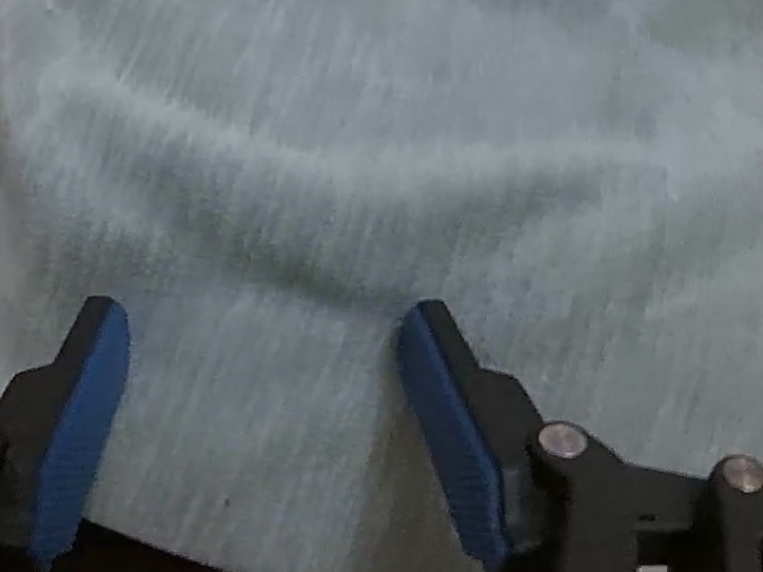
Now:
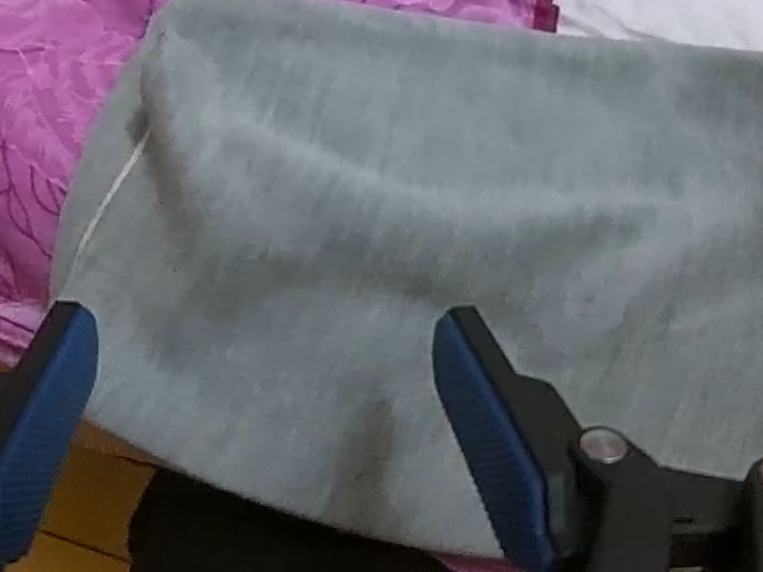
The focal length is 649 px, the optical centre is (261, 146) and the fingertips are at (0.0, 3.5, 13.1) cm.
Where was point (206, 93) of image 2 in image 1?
[57, 50]
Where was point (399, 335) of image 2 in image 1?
[276, 331]
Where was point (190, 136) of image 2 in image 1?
[19, 99]
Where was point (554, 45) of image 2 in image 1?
out of view
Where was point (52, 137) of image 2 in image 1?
out of view
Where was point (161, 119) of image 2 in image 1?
out of view
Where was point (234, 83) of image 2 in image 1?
[96, 38]
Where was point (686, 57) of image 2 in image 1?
out of view
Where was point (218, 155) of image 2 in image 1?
[54, 119]
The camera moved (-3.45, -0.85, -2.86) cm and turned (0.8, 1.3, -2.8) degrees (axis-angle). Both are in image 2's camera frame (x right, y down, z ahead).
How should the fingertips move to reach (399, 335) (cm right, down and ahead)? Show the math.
Same point in image 1: (276, 331)
Lens distortion: small
With the camera's turn undone = (276, 331) rotated by (-0.8, -1.3, 2.8) degrees = (252, 341)
Shift in x = 252 - 399 = -147 px
Pixels from centre = 252 - 261 = -9 px
Depth = (focal length · move right - pixels from centre · move ahead) / shift = (649 · (-3.45) - (-9) · (-2.86)) / (-147) = (-2239.05 - 25.74) / (-147) = -2264.79 / (-147) = 15.4 cm
Right of the camera ≈ 3.4 cm
Down from the camera ≈ 4.7 cm
Offset = (right, down, depth) - fingertips = (3.4, 4.7, 15.4) - (0.0, 3.5, 13.1) = (3.4, 1.2, 2.3) cm
Between the fingers? no
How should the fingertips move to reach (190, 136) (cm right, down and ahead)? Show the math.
Same point in image 1: (19, 99)
Lens distortion: small
With the camera's turn undone = (19, 99) rotated by (-0.8, -1.3, 2.8) degrees = (5, 96)
Shift in x = 5 - 190 = -185 px
Pixels from centre = 5 - 261 = -256 px
Depth = (focal length · move right - pixels from centre · move ahead) / shift = (649 · (-3.45) - (-256) · (-2.86)) / (-185) = (-2239.05 - 732.16) / (-185) = -2971.21 / (-185) = 16.1 cm
Right of the camera = (x - centre x) · depth / focal length = (190 - 261) · 16.1 / 649 = -1.8 cm
Down from the camera = (y - centre y) · depth / focal length = (136 - 146) · 16.1 / 649 = -0.2 cm
Offset = (right, down, depth) - fingertips = (-1.8, -0.2, 16.1) - (0.0, 3.5, 13.1) = (-1.8, -3.7, 3.0) cm
Between the fingers? no
